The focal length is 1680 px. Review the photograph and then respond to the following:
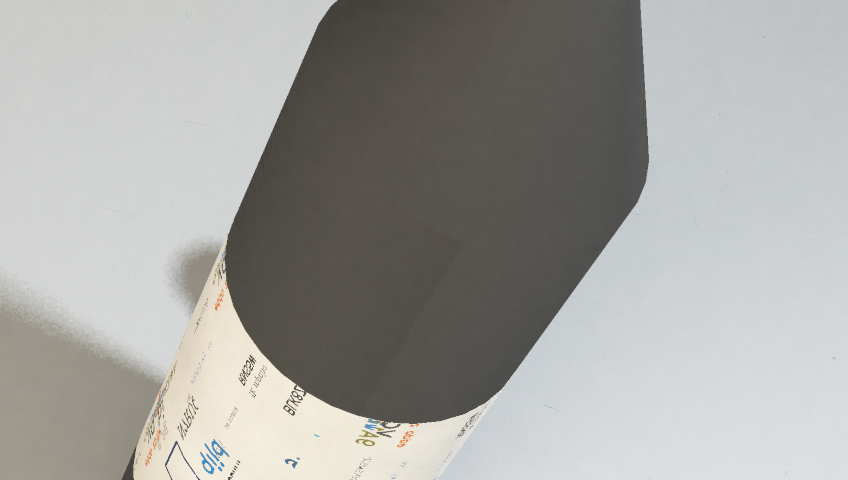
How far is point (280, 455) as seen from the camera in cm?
45.5

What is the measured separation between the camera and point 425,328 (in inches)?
15.83

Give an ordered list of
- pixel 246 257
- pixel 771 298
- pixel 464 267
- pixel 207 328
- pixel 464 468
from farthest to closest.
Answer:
pixel 771 298
pixel 464 468
pixel 207 328
pixel 246 257
pixel 464 267

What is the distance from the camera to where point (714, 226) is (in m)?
0.752

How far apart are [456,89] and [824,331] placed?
414 mm

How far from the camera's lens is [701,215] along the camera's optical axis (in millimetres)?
753

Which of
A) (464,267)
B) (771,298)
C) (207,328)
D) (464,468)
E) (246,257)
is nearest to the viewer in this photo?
(464,267)

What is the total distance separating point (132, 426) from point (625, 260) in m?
0.237

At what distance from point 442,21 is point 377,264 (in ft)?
0.198

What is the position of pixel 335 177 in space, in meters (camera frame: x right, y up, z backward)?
(-0.020, 0.014, -0.383)

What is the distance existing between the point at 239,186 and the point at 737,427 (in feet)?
0.739

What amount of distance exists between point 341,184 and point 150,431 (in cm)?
16.3

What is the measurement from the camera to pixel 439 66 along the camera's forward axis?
36.6 centimetres

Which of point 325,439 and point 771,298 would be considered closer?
point 325,439

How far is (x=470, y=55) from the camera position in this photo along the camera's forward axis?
36.3 cm

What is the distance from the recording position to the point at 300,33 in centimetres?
73.4

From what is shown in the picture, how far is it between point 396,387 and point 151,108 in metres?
0.291

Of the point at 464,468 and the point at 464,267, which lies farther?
the point at 464,468

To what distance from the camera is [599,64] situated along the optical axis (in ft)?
1.199

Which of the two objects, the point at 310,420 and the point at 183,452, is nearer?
the point at 310,420

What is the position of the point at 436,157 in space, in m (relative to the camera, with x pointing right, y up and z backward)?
(0.003, 0.018, -0.370)

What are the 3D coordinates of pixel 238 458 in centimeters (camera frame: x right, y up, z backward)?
(-5.2, -6.1, -46.5)

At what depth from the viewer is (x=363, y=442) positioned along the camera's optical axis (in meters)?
0.443
